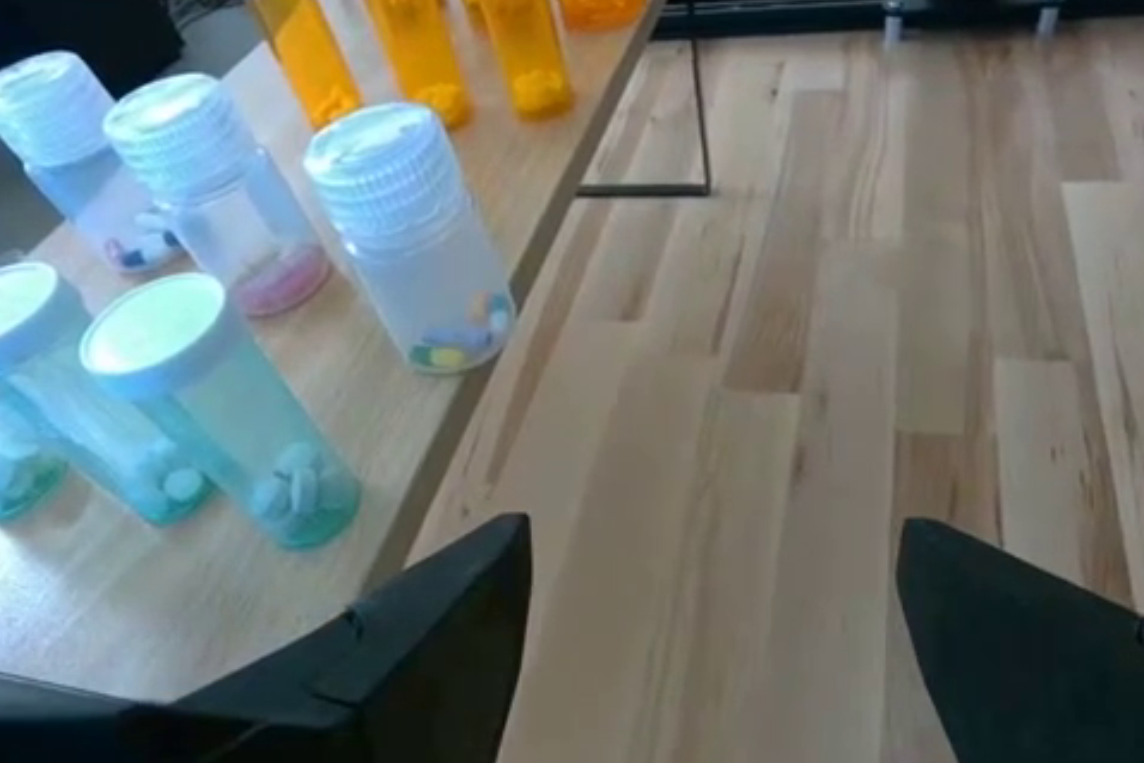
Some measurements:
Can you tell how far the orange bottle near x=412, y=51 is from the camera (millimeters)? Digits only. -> 273
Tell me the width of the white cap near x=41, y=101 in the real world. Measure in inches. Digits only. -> 1.2
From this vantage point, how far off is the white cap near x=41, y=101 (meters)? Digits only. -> 0.219
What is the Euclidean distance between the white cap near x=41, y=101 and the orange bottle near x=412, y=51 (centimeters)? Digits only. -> 11.2
